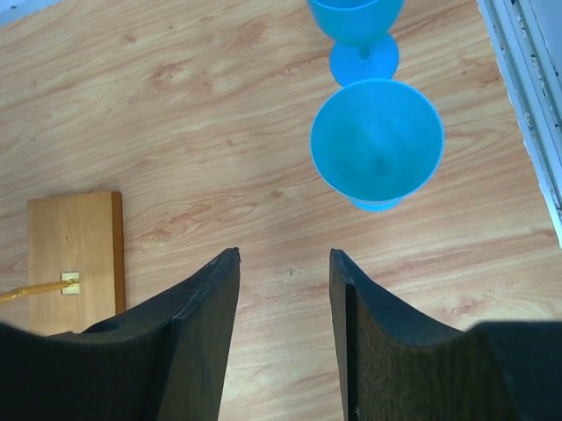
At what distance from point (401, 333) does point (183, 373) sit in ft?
0.145

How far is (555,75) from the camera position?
0.401 meters

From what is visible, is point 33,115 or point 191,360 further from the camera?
point 33,115

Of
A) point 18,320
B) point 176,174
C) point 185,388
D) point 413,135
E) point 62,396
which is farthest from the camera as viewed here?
point 18,320

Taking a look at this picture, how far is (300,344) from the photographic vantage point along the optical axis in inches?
16.01

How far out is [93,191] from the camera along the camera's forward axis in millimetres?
480

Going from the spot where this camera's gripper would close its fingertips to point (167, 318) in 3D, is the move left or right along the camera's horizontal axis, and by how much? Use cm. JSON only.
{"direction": "left", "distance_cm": 2.5}

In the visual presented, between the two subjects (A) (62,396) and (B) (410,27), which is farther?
(B) (410,27)

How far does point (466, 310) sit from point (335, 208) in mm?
168

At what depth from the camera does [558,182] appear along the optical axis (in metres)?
0.374

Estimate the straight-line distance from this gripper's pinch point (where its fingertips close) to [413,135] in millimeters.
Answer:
188

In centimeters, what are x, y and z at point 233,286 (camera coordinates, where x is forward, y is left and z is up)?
(13.2, 1.6, -2.6)

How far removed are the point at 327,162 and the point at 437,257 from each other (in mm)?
183

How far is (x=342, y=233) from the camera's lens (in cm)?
40.3

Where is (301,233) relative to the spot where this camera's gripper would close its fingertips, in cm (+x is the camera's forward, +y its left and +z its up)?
(26.4, -2.2, -0.7)

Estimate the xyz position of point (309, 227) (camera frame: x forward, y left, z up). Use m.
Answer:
(0.412, -0.032, -0.019)

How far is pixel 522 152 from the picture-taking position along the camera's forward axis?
1.194 ft

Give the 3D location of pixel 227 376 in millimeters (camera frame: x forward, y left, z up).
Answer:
(424, 59, -186)

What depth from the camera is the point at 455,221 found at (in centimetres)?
37.6

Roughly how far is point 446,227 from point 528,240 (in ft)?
0.254

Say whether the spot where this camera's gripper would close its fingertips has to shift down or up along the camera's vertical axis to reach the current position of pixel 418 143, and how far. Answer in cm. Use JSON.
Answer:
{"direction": "up", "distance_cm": 6.9}

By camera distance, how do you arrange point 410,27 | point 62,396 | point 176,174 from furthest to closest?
point 176,174
point 410,27
point 62,396

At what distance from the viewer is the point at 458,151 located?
0.379m

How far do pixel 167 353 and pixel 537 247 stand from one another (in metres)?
0.395

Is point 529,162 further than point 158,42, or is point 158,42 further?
point 158,42

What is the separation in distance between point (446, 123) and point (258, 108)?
0.206 m

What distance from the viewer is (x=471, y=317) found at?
36.6cm
